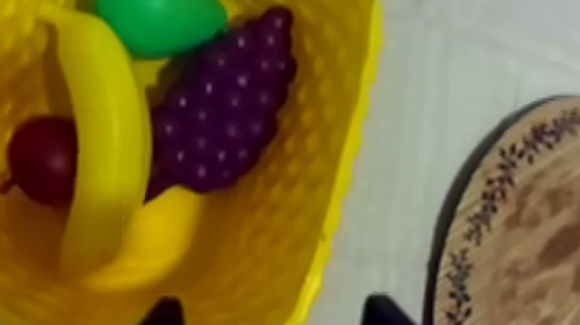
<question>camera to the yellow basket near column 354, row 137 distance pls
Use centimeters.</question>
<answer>I'd say 25.5 cm.</answer>
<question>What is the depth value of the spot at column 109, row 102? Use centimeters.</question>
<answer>Roughly 25.5 cm from the viewpoint.</answer>
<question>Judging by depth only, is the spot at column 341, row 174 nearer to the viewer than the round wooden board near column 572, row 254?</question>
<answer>Yes.</answer>
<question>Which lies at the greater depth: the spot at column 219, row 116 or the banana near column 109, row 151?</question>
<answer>The spot at column 219, row 116, it's more distant.</answer>
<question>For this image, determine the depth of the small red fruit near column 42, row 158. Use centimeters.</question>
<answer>Roughly 27.2 cm.</answer>
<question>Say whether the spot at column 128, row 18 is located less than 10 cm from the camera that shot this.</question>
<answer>No.</answer>
